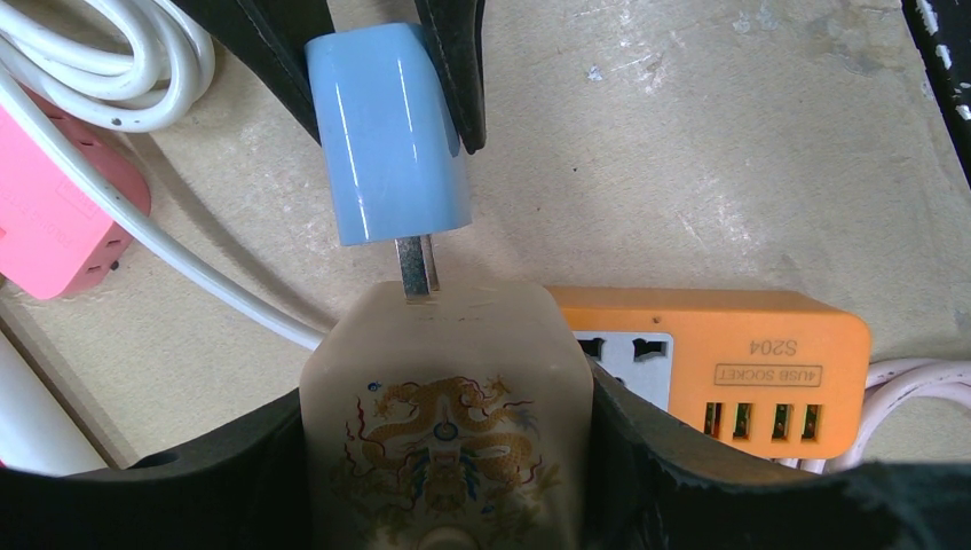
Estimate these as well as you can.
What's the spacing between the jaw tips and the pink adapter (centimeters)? 14.3
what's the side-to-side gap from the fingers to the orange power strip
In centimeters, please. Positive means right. 9.1
